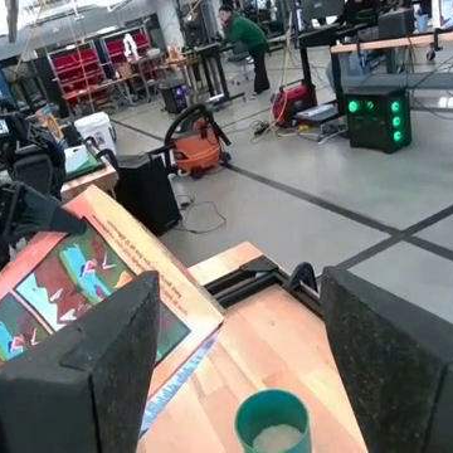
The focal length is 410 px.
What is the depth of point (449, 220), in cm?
241.8
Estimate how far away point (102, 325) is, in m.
0.074
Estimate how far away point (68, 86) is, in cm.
548.8
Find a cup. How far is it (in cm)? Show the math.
Pixel: (271, 408)
Endpoints: (235, 420), (308, 420)
Size in pixels = 308 - 235 = 73 px
True size ~ 7.9 cm
Depth = focal length * true size / size in pixels = 410 * 7.9 / 73 = 44.4 cm
